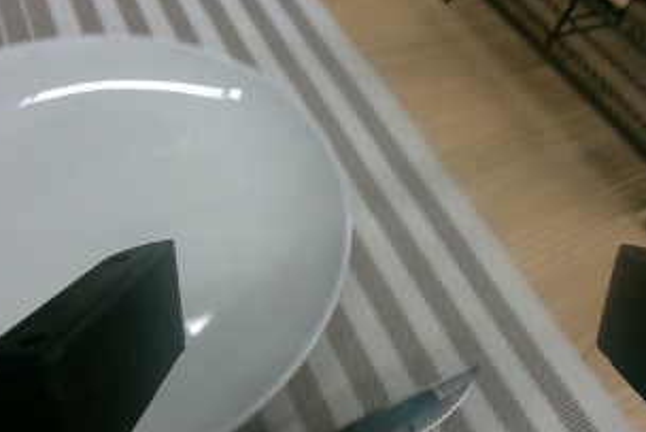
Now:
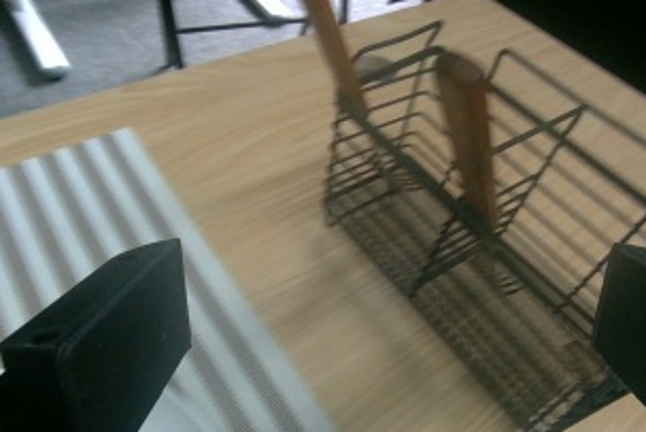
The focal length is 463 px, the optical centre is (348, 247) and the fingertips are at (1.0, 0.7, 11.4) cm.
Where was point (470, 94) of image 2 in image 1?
out of view
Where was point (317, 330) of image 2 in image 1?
[429, 84]
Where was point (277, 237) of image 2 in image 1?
[388, 0]
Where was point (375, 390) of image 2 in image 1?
[488, 145]
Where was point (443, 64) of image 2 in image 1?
out of view
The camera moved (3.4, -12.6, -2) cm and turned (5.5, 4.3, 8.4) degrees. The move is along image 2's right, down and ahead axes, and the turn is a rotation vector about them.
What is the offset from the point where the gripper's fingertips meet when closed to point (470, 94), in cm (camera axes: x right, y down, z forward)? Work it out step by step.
Match in image 1: out of view, so can't triangulate
Depth ≈ 13.4 cm
Right of the camera = (x − centre x) × depth ÷ focal length = (470 − 348) × 13.4 ÷ 463 = 3.5 cm
Down from the camera = (y − centre y) × depth ÷ focal length = (94 − 247) × 13.4 ÷ 463 = -4.4 cm
Offset = (right, down, depth) − fingertips = (3.5, -4.4, 13.4) − (1.0, 0.7, 11.4) = (2.5, -5.1, 2.0) cm
Between the fingers? no
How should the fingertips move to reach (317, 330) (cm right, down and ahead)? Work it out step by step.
Match in image 1: (429, 84)
Lens distortion: small
With the camera's turn undone = (429, 84) rotated by (-5.5, -4.3, -8.4) degrees = (371, 126)
Disparity in y = 126 − 330 = -204 px
Pixels from centre = 126 − 247 = -121 px
Depth = (focal length × move down − pixels from centre × move ahead) ÷ disparity = (463 × (-12.6) − (-121) × (-2)) ÷ (-204) = (-5833.8 − 242) ÷ (-204) = -6075.8 ÷ (-204) = 29.8 cm
Right of the camera = (x − centre x) × depth ÷ focal length = (317 − 348) × 29.8 ÷ 463 = -2.0 cm
Down from the camera = (y − centre y) × depth ÷ focal length = (330 − 247) × 29.8 ÷ 463 = 5.3 cm
Offset = (right, down, depth) − fingertips = (-2.0, 5.3, 29.8) − (1.0, 0.7, 11.4) = (-3.0, 4.6, 18.4) cm
Between the fingers? no
